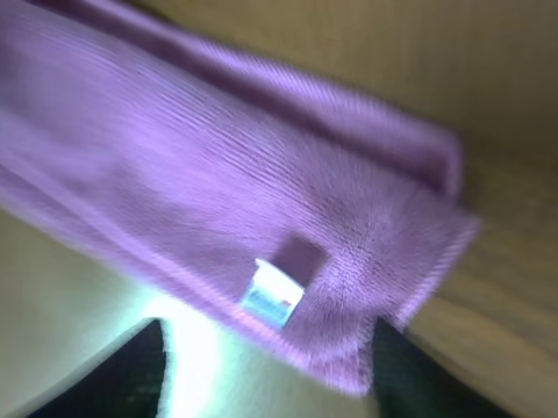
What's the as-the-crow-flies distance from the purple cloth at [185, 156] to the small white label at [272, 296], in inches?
approx. 3.1 inches
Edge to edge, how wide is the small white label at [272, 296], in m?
approx. 0.023 metres
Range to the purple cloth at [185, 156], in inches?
approx. 7.1 inches
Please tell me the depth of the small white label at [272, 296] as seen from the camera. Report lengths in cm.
approx. 17.8 centimetres
